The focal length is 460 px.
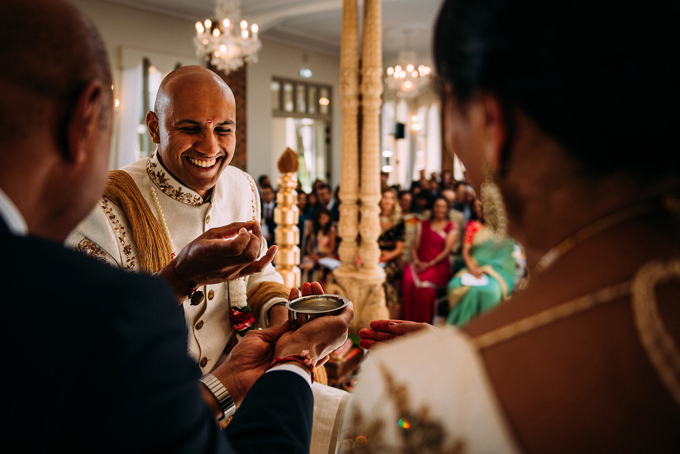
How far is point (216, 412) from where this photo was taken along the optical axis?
1079 mm

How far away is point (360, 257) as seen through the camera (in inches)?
168

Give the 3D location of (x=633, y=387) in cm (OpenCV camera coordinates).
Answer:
(30, 17, 47)

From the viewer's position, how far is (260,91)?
992 cm

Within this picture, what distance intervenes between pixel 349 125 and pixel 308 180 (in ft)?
27.0

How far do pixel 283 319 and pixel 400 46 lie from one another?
11326 millimetres

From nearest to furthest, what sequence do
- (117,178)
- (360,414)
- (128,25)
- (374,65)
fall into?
(360,414)
(117,178)
(374,65)
(128,25)

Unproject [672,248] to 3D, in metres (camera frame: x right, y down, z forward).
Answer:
(0.37, 0.02, 0.51)

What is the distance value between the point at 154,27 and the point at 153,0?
0.53 metres

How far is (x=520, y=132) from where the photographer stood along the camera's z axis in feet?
1.94

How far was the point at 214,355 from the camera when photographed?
5.14ft

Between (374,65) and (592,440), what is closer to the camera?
(592,440)

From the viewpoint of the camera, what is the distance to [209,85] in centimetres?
146

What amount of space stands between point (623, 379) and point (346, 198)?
3.83 metres

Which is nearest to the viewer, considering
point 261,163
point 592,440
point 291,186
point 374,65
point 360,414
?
point 592,440

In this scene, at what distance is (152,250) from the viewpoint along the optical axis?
1.40 metres

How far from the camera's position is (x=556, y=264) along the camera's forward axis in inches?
22.6

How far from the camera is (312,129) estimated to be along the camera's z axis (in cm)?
1203

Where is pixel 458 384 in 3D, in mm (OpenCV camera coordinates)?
(139, 185, 534)

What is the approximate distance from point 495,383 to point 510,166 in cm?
28

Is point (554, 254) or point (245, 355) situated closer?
point (554, 254)

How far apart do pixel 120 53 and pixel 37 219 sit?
8.27m

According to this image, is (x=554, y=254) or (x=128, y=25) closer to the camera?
(x=554, y=254)
